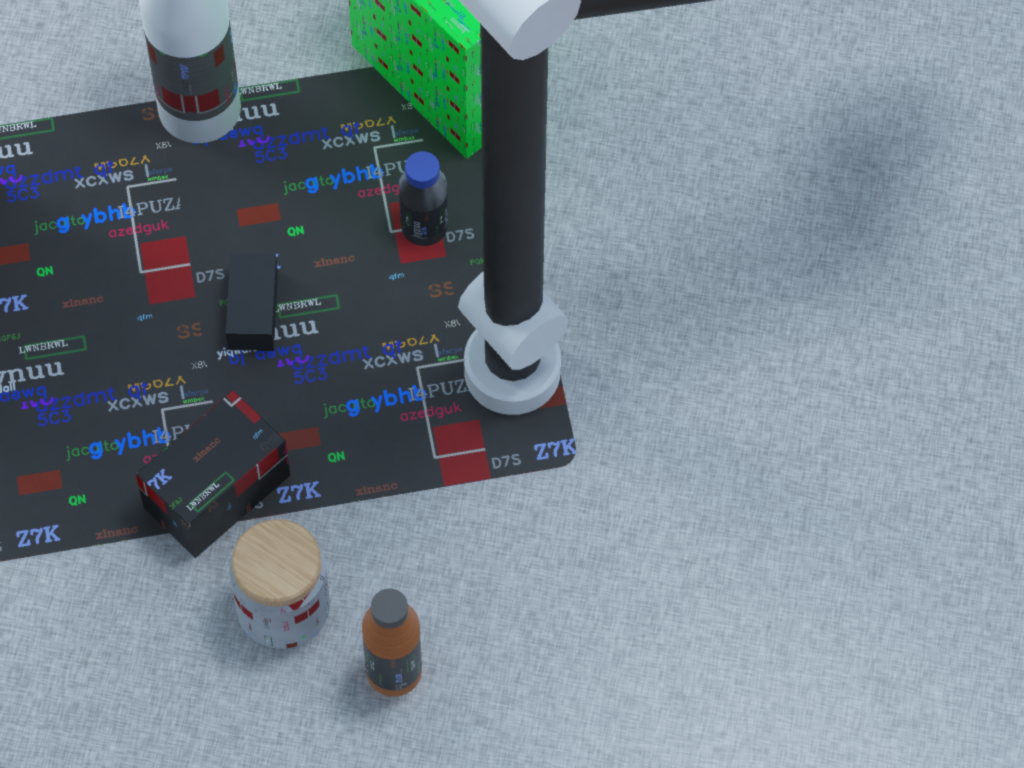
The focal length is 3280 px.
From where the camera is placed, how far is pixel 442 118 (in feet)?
9.808

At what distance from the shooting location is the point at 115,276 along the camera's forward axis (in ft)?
9.686

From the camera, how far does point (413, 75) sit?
9.770ft

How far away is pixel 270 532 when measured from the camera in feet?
8.959

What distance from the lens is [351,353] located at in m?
2.921

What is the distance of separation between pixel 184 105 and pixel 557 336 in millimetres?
417

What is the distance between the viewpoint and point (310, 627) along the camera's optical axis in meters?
2.775

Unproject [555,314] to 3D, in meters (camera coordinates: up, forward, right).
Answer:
(0.059, 2.780, 0.037)

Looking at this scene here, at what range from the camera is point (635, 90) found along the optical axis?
3042 mm

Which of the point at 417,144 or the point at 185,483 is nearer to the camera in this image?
the point at 185,483

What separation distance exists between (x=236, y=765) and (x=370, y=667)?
0.141 meters

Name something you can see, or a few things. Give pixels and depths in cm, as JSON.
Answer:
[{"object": "bottle", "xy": [423, 200], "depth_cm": 289.6}]

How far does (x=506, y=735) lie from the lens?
2768mm

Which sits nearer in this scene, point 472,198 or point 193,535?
point 193,535

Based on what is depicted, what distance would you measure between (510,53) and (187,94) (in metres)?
0.668

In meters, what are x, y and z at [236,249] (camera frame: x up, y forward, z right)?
(0.121, 2.965, -0.249)

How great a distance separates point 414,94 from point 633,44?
21.6 cm

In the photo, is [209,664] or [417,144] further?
[417,144]
